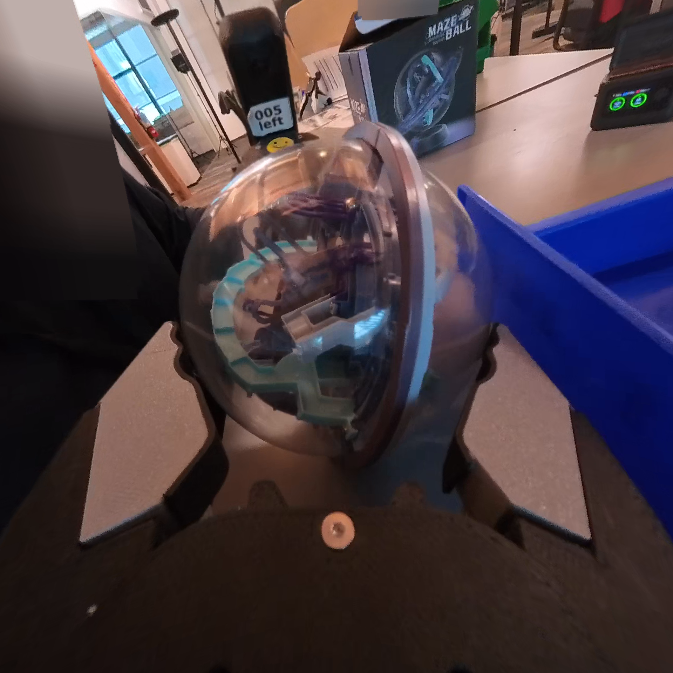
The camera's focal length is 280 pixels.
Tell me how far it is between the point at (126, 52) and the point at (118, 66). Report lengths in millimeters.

Approximately 275 mm.

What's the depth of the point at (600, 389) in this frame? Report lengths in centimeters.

Roughly 10.9 cm.

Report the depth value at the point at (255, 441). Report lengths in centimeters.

It's 21.6 cm away.

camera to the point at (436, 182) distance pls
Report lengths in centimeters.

Maybe 11.6 cm.

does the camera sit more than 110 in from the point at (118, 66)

Yes.

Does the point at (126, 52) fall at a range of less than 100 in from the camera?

No.

